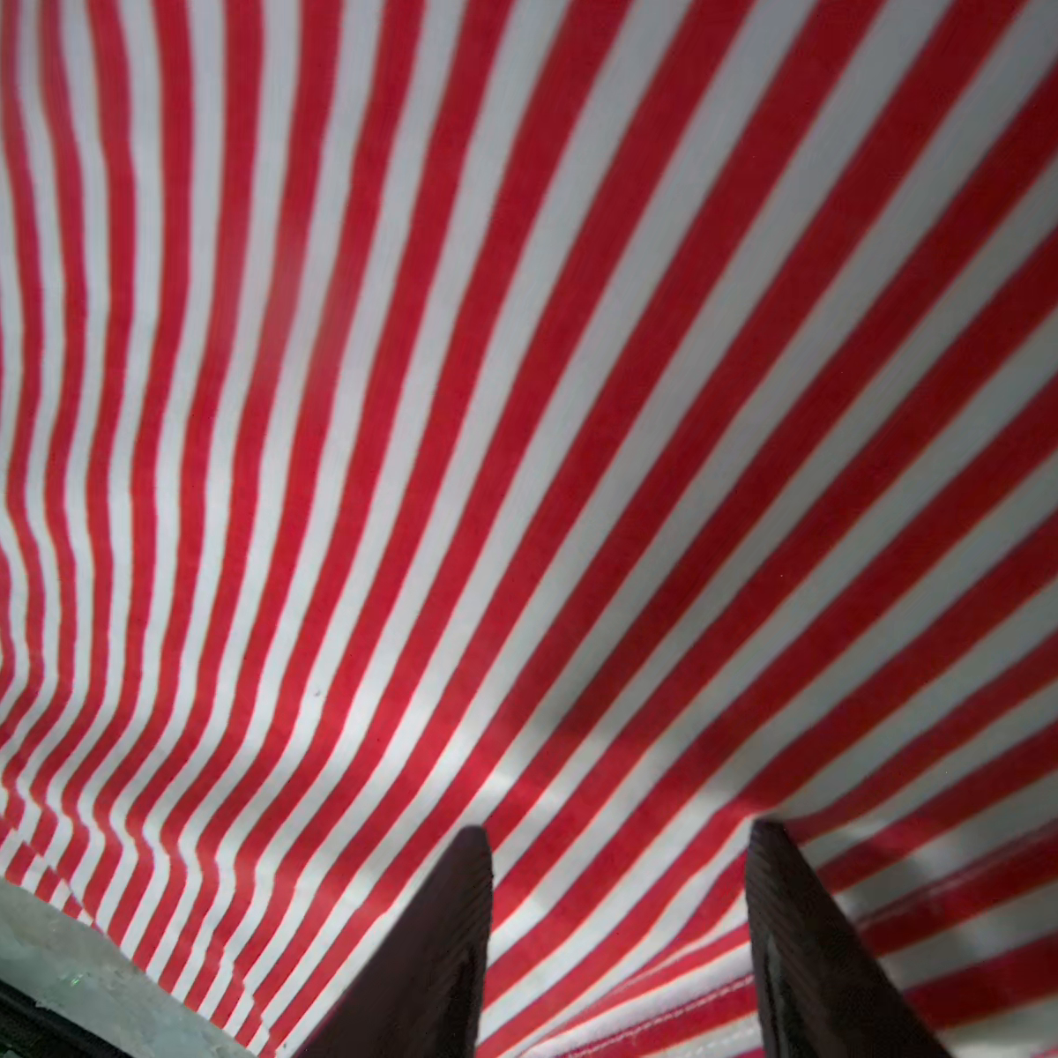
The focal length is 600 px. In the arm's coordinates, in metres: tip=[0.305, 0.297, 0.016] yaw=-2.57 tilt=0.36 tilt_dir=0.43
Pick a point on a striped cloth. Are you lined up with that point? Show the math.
Striped cloth: at (607, 428)
Where the gripper would land: (631, 800)
Offset right in the image ≈ -0.004 m
Offset up in the image ≈ 0.062 m
Image right, in the arm's axes = (cos(yaw), sin(yaw)) = (cos(-2.57), sin(-2.57)) = (-0.841, -0.541)
Image up, in the arm's axes = (-sin(yaw), cos(yaw)) = (0.541, -0.841)
Move = offset right * image right + offset up * image up = -0.004 * (-0.841, -0.541) + 0.062 * (0.541, -0.841) = (0.037, -0.050) m
Target = tip + move = (0.305, 0.297) + (0.037, -0.050) = (0.342, 0.247) m
Length of the move = sqrt(0.037^2 + (-0.050)^2) = 0.062 m
Lined up (within 0.02 m)? 0.062 >= 0.02, so no
